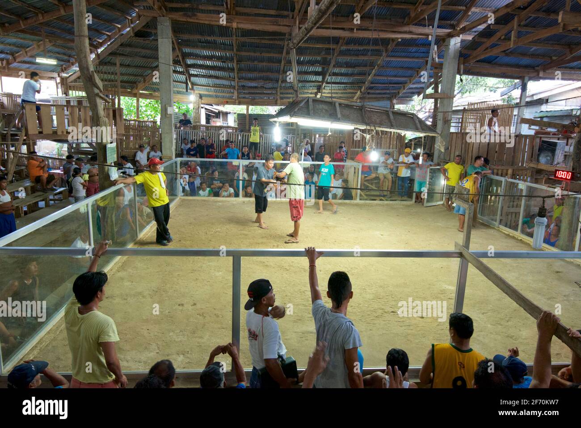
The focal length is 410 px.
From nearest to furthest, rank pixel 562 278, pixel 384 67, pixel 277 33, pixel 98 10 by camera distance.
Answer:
pixel 562 278 < pixel 98 10 < pixel 277 33 < pixel 384 67

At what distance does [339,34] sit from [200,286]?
9890 mm

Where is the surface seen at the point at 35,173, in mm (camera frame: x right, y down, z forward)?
(-7062, -1126, 11469)

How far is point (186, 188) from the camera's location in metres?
12.0

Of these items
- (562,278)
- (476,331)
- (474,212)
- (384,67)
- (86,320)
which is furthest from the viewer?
(384,67)

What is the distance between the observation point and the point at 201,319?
16.3 ft

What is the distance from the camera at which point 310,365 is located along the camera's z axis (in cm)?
236

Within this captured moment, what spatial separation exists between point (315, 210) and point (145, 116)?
809 inches

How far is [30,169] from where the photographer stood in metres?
11.4

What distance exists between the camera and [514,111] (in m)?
19.7

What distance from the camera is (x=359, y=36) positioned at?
13367 millimetres

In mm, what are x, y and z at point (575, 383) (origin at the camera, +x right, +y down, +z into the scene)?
(1748, 1039, 2541)

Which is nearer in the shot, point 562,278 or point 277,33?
point 562,278

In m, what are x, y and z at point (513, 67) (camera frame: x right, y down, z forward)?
(9.06, -5.94, 16.84)

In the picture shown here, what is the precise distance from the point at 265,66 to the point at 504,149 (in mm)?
10775

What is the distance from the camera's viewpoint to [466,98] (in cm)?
2680

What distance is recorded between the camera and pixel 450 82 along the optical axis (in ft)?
42.7

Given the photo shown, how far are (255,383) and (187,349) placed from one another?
1.77m

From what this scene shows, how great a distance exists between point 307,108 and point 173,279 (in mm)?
3972

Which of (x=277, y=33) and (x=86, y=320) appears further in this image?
(x=277, y=33)

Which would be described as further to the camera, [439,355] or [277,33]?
[277,33]

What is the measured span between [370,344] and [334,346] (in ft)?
7.66

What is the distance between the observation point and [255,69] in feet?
60.2
